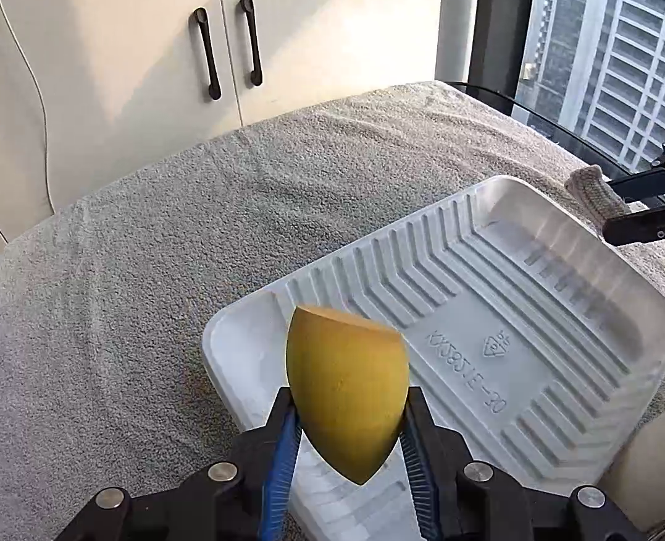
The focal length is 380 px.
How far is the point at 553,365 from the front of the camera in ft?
0.670

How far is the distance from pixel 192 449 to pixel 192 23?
45.8 centimetres

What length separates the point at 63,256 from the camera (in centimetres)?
30.0

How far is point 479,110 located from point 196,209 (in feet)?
1.226

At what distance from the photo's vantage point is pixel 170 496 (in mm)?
67

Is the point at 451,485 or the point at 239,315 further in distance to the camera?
the point at 239,315

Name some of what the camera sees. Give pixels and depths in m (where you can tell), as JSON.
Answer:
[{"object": "yellow teardrop sponge", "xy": [345, 396], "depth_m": 0.099}, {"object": "big window", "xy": [629, 19]}, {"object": "white ribbed plastic tray", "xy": [549, 303], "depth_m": 0.235}, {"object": "desk", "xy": [117, 254], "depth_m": 0.294}]

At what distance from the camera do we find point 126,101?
15.43 inches

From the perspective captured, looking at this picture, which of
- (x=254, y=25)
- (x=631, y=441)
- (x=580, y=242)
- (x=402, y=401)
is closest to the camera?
(x=402, y=401)

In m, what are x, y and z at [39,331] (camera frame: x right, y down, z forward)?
(-0.240, 0.044, 0.241)

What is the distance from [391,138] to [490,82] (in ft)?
1.376

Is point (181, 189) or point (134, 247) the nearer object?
point (134, 247)

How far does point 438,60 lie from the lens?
25.04 inches

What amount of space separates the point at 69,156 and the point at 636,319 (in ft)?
2.005

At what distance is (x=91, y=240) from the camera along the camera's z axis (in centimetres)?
31.2

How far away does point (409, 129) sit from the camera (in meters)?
0.406

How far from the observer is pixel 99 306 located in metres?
0.255

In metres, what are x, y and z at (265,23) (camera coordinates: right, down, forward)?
(-0.092, -0.331, 0.428)
